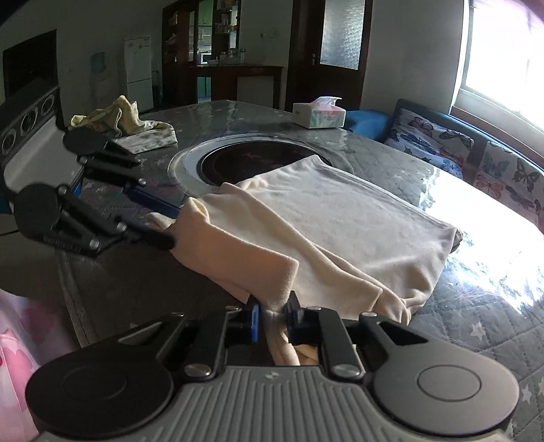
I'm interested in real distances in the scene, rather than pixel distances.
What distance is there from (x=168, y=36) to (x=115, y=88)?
141.3 centimetres

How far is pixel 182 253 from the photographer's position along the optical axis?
0.21 meters

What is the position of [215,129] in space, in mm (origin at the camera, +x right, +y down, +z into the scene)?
(-140, -260, 573)

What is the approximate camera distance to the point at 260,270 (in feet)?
0.46

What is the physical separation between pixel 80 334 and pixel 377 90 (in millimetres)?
2333

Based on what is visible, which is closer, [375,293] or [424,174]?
[375,293]

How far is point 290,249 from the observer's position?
236 millimetres

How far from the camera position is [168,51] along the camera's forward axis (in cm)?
358.5

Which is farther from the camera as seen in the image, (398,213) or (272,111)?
(272,111)

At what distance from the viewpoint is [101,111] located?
1.568 feet

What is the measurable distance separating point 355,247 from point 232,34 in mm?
3824

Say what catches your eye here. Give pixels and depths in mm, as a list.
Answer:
- tissue box [318, 113]: 583 mm
- table [476, 326]: 180 mm
- round black hotplate [245, 163]: 425 mm

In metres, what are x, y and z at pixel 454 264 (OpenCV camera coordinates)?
(0.223, 0.037, 0.249)

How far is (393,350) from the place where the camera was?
61mm

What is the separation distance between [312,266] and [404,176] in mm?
337

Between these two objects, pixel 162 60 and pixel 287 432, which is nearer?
pixel 287 432

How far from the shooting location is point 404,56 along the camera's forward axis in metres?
1.44

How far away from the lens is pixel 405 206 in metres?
0.33
